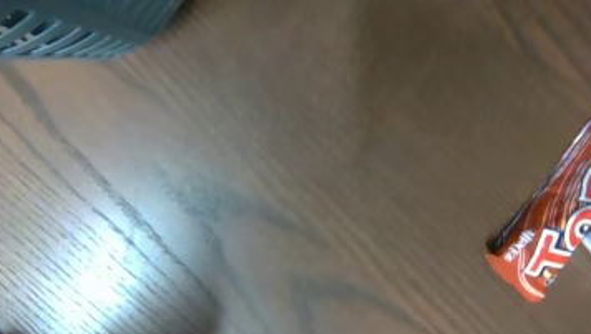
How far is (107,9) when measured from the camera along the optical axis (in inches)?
8.98

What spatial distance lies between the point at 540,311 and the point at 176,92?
292mm

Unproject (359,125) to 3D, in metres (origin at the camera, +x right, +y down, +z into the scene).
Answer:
(0.042, -0.027, 0.363)

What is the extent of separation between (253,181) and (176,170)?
52 mm

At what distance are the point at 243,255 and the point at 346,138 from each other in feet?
0.345

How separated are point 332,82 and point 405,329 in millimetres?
178

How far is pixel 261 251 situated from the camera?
0.367 meters

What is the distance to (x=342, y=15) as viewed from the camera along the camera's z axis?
1.174 feet

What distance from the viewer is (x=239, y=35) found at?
14.01 inches

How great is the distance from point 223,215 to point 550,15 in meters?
0.252

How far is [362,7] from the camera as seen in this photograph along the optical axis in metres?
0.358

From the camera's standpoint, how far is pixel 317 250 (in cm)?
36.8

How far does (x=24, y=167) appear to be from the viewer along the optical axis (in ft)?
1.168

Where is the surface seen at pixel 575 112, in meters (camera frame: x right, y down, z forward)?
(0.186, -0.036, 0.369)

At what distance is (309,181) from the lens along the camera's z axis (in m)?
0.365

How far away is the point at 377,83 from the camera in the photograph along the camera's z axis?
36.2cm

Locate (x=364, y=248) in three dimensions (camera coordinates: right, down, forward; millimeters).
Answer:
(47, 56, 369)

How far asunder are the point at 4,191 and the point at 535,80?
36.4cm
